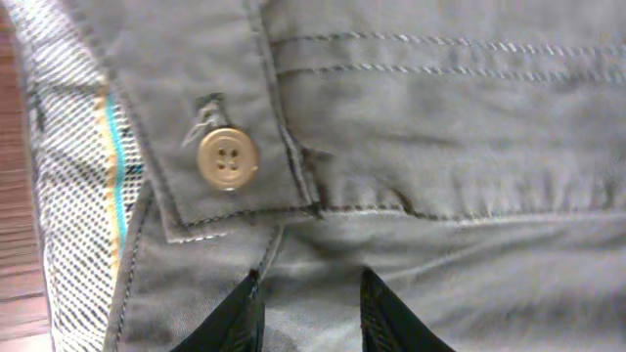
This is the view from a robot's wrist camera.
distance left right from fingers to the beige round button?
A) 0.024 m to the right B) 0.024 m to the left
B) 0.024 m to the left
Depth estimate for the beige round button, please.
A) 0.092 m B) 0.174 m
A) 0.092 m
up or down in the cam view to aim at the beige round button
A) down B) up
B) up
